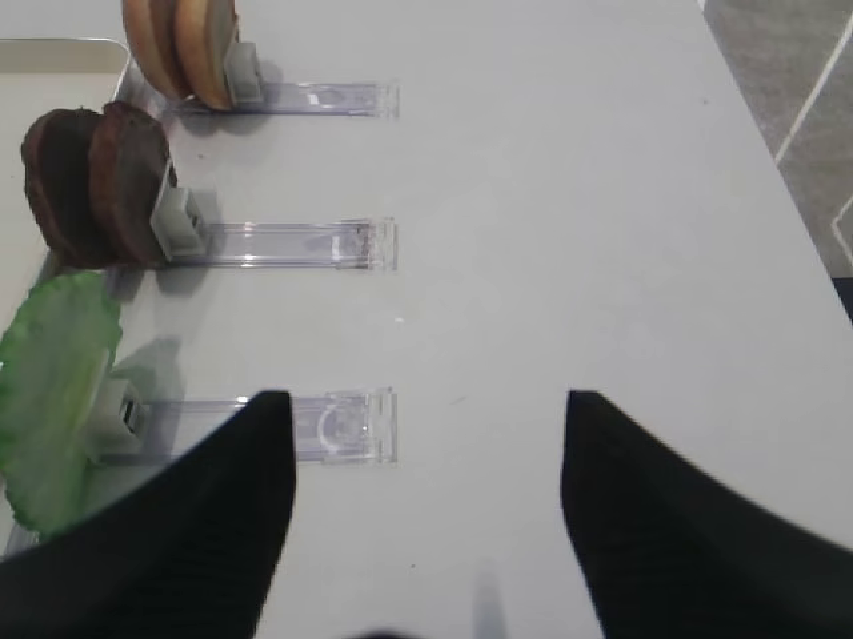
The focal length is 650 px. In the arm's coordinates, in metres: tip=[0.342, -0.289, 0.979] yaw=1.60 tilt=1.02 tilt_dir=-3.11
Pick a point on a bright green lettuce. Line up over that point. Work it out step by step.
Bright green lettuce: pixel (60, 342)
Going straight down, the gripper lands at: (425, 637)
Error right in the picture ~ -0.154 m
Error up in the picture ~ 0.097 m
Picture right, in the arm's axes = (cos(yaw), sin(yaw)) = (cos(1.60), sin(1.60)) = (-0.029, 1.000)
Picture up, in the arm's axes = (-sin(yaw), cos(yaw)) = (-1.000, -0.029)
Move = error right * picture right + error up * picture up = -0.154 * (-0.029, 1.000) + 0.097 * (-1.000, -0.029) = (-0.093, -0.157) m
Goal = tip + move = (0.342, -0.289) + (-0.093, -0.157) = (0.249, -0.446) m
Distance to move = sqrt((-0.093)**2 + (-0.157)**2) = 0.182 m
Lined up before moving (within 0.02 m)? 0.182 >= 0.02, so no
